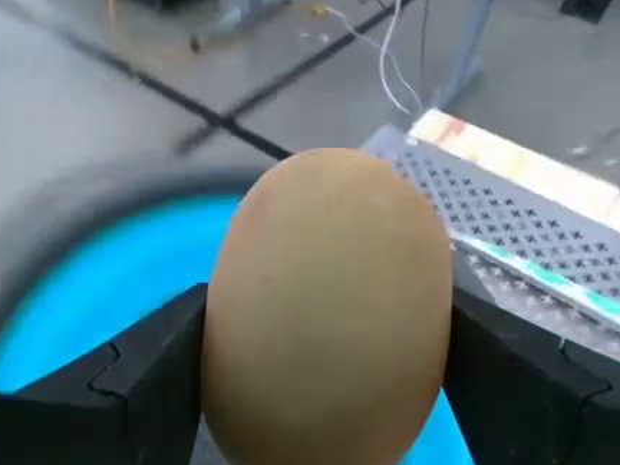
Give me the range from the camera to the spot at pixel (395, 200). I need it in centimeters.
The distance from the camera to the spot at pixel (395, 200) is 9.1 centimeters.

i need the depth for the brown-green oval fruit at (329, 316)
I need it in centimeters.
Relative to the camera, the brown-green oval fruit at (329, 316) sits at a depth of 8.1 centimeters.

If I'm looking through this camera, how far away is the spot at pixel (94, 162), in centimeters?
The distance between the lens and the spot at pixel (94, 162) is 173.4 centimeters.

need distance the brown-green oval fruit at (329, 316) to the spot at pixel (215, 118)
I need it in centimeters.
Taking depth into account, the brown-green oval fruit at (329, 316) and the spot at pixel (215, 118) are 200.2 centimeters apart.

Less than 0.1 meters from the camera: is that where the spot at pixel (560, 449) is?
Yes

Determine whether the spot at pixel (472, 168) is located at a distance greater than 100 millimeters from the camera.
Yes

